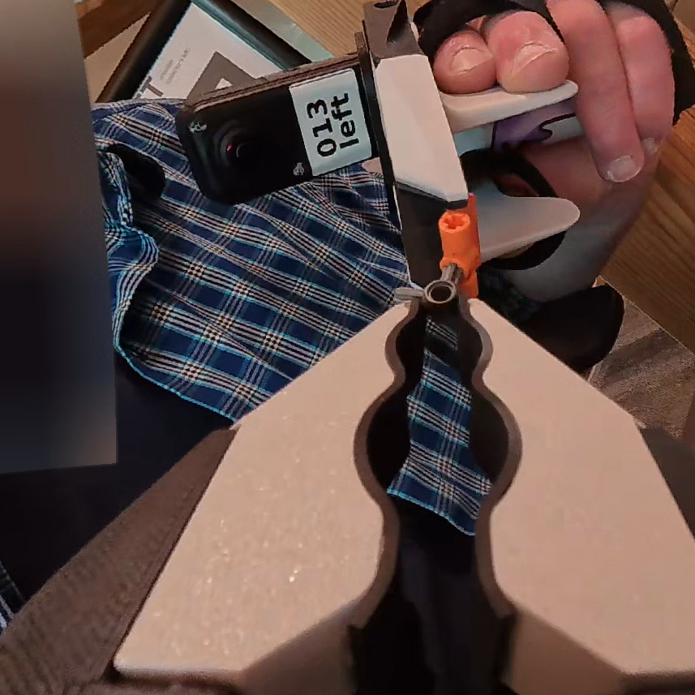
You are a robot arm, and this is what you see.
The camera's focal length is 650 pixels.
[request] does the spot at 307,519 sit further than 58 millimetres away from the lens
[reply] yes
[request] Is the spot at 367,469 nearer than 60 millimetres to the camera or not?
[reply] no
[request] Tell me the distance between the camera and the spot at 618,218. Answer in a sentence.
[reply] The distance between the lens and the spot at 618,218 is 310 millimetres.
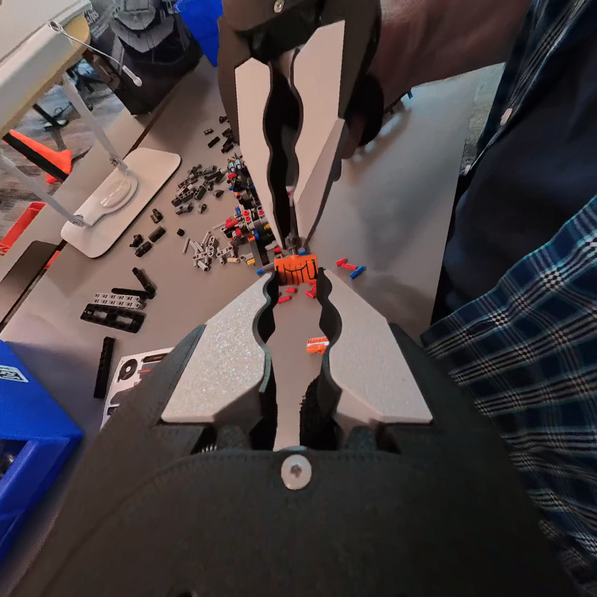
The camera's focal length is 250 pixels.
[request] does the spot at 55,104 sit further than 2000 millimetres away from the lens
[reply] yes
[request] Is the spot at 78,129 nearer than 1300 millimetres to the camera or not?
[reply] no
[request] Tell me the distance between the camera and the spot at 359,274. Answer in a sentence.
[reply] The distance between the lens and the spot at 359,274 is 242 millimetres.
